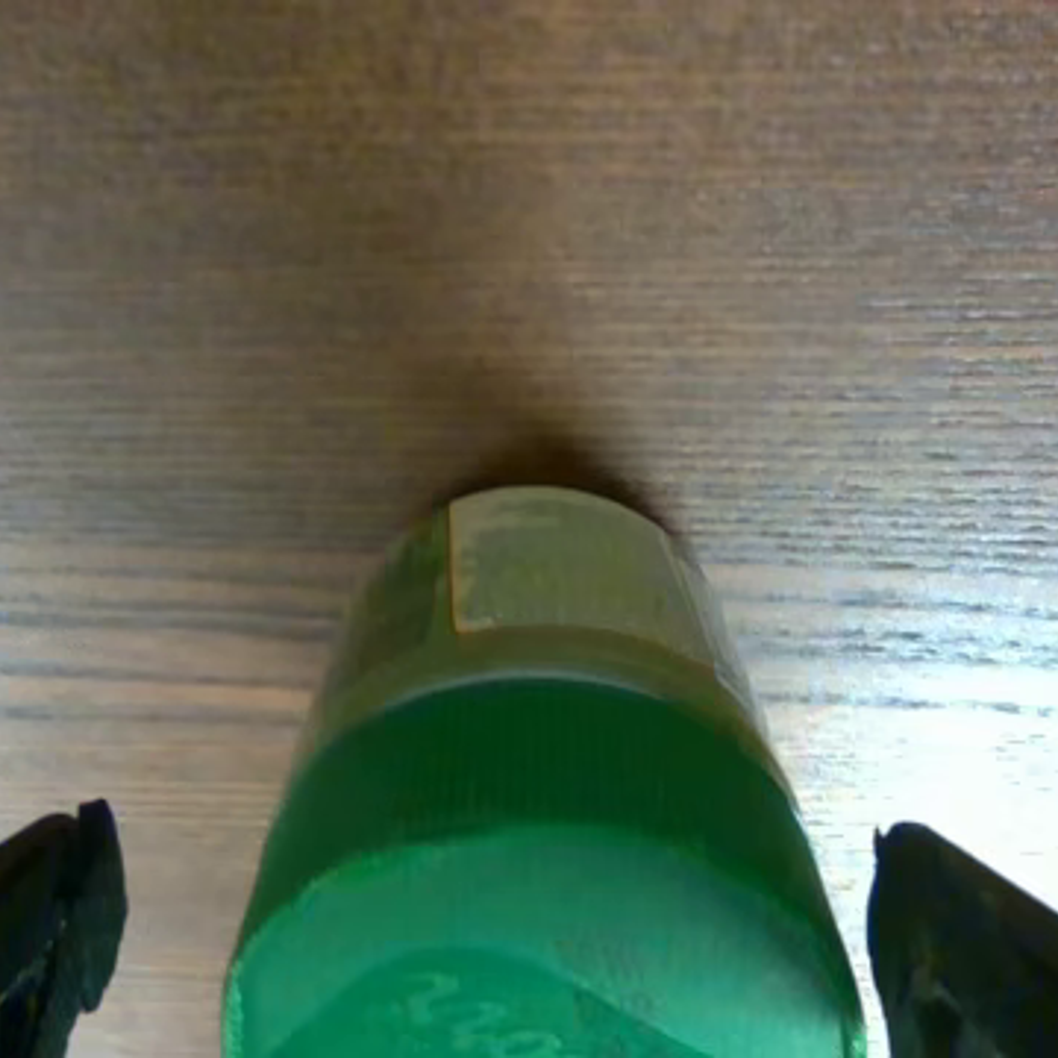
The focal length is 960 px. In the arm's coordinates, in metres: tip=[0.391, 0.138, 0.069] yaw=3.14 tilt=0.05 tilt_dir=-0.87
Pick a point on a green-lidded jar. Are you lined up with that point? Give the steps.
Green-lidded jar: pixel (542, 894)
Spot straight below the gripper: (468, 875)
Gap right in the picture ≈ 0.007 m
Gap up in the picture ≈ 0.011 m
Picture right, in the arm's axes = (cos(yaw), sin(yaw)) = (cos(3.14), sin(3.14)) = (-1.000, 0.002)
Picture up, in the arm's axes = (-sin(yaw), cos(yaw)) = (-0.002, -1.000)
Move = gap right × picture right + gap up × picture up = 0.007 × (-1.000, 0.002) + 0.011 × (-0.002, -1.000) = (-0.007, -0.011) m
New position = tip + move = (0.391, 0.138) + (-0.007, -0.011) = (0.384, 0.127) m
Distance to move = √((-0.007)² + (-0.011)²) = 0.013 m
Lined up (within 0.02 m)? 0.013 < 0.02, so yes
